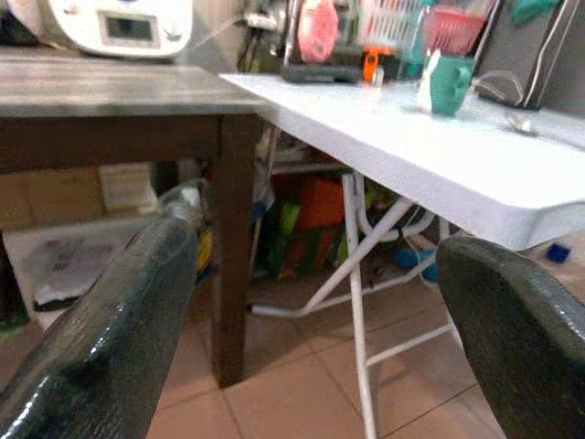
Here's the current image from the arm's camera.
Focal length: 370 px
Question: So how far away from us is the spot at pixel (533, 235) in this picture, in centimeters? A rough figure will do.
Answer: 30

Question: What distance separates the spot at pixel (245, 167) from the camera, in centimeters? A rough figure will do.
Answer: 64

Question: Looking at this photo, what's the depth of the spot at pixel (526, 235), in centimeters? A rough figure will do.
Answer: 30

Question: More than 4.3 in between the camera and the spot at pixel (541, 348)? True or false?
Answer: false

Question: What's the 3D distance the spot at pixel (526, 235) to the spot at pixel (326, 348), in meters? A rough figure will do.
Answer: 0.84

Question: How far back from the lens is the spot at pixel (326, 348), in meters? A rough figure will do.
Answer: 1.05

